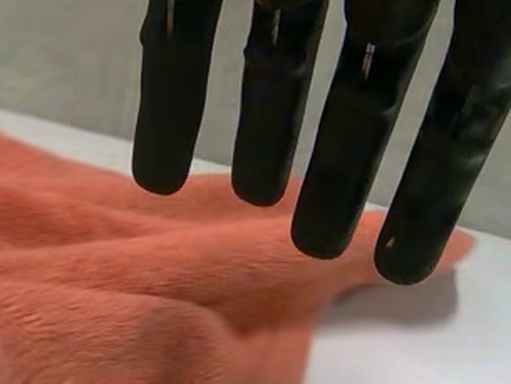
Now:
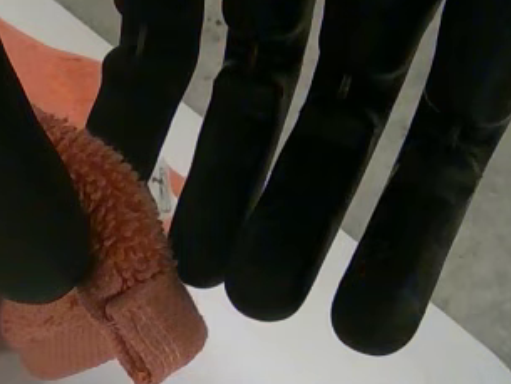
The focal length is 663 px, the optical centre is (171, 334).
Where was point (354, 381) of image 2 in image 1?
out of view
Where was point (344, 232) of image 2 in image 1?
out of view
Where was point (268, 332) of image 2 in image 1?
out of view
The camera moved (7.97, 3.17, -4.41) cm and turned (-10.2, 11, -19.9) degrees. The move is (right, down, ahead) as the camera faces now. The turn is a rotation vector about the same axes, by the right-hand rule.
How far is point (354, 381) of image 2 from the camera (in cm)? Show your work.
Match in image 1: out of view, so can't triangulate
Depth by eye ≈ 38.8 cm
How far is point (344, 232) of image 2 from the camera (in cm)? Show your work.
Match in image 1: out of view, so can't triangulate
Depth by eye ≈ 64.7 cm
